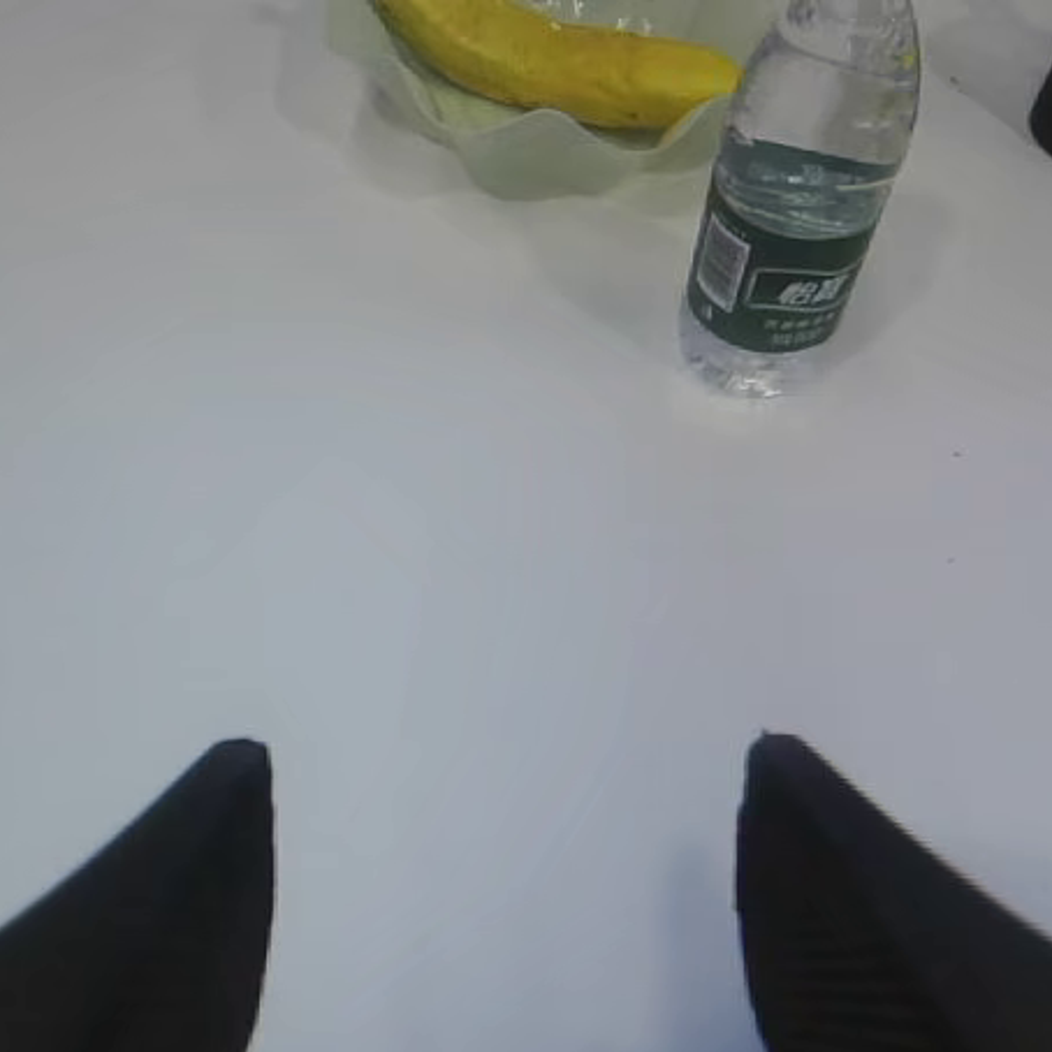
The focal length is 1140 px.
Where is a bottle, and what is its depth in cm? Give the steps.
Pixel: (819, 126)
Endpoints: (713, 165), (878, 212)
Apparent size = sqrt((878 - 713)^2 + (212 - 165)^2) = 172 px
Real size: about 5.7 cm
Depth = focal length * real size / apparent size = 1140 * 5.7 / 172 = 37.8 cm
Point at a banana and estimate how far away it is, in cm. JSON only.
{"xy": [617, 79], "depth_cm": 51.1}
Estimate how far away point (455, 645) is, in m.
0.39
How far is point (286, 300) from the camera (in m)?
0.48
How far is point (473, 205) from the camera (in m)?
0.52
